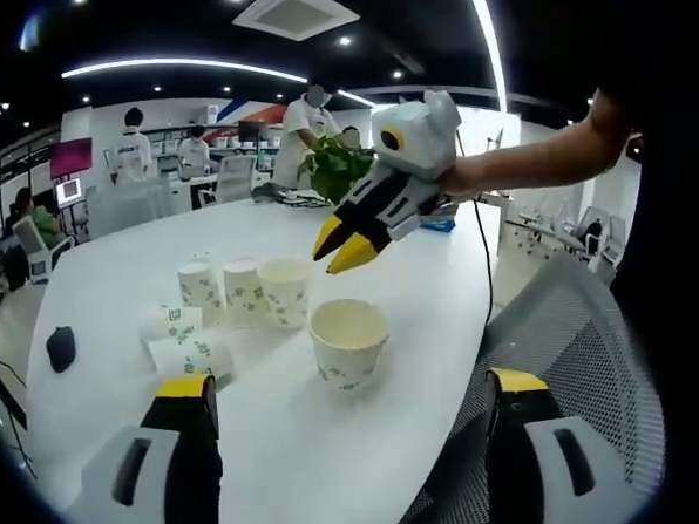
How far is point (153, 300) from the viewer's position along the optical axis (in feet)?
1.137

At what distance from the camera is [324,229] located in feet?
0.839

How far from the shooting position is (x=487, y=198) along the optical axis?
2.956 metres

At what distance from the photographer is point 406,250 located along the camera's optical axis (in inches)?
25.63

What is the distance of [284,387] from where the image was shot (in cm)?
24.1

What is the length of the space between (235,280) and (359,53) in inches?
182.75

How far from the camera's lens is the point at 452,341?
0.322m

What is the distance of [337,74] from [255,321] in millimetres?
5562

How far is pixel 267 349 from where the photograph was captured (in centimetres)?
29.2

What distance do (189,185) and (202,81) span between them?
324.1 cm

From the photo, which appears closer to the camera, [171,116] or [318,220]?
[318,220]

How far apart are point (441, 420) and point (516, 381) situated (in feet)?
0.569

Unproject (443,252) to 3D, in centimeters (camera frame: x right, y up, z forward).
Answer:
(26.1, 2.6, 65.3)

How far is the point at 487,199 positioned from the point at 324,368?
3.482m

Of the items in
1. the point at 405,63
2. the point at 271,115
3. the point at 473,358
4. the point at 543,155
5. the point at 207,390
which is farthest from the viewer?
the point at 271,115

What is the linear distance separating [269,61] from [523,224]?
221.43 inches

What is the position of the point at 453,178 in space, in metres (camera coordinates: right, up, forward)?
(0.110, 0.088, 0.237)

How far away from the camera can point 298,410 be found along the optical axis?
0.703 ft

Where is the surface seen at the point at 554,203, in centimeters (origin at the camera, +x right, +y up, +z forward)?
(436.7, 124.2, 385.1)

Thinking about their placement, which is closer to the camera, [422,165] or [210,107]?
[422,165]

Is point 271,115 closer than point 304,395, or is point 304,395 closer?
point 304,395

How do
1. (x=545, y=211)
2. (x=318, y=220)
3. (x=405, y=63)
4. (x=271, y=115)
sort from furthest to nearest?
(x=271, y=115) > (x=545, y=211) > (x=405, y=63) > (x=318, y=220)

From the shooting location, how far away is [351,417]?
21.2 centimetres
